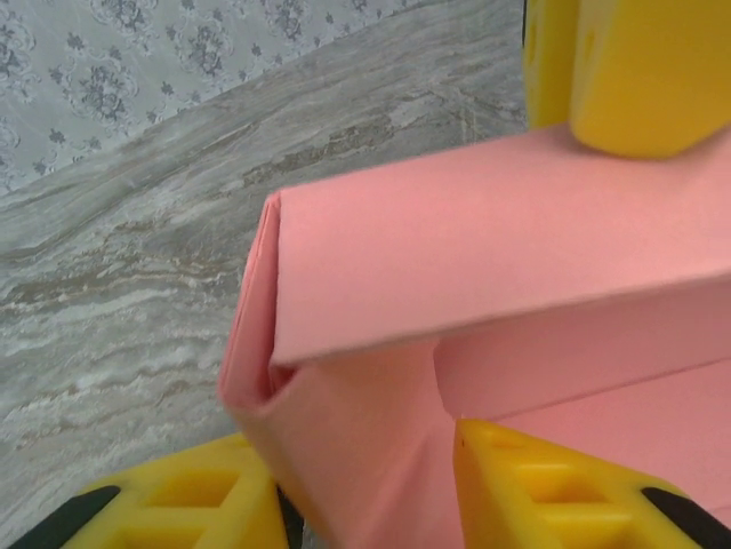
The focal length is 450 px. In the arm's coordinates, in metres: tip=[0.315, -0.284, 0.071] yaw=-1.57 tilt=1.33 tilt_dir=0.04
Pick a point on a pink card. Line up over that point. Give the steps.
Pink card: pixel (531, 283)
Where the gripper would land: (377, 444)
Gap right in the picture ≈ 0.027 m
Gap up in the picture ≈ -0.010 m (measured parallel to the ground, though from here the point appears above the landing spot)
Picture right, in the arm's axes = (cos(yaw), sin(yaw)) = (cos(-1.57), sin(-1.57)) = (0.001, -1.000)
Picture up, in the arm's axes = (-sin(yaw), cos(yaw)) = (1.000, 0.001)
Move = gap right * picture right + gap up * picture up = 0.027 * (0.001, -1.000) + (-0.010) * (1.000, 0.001) = (-0.010, -0.027) m
New position = tip + move = (0.315, -0.284) + (-0.010, -0.027) = (0.305, -0.311) m
Distance to move = sqrt((-0.010)^2 + (-0.027)^2) = 0.029 m
Already lined up (within 0.02 m)? 0.029 >= 0.02, so no
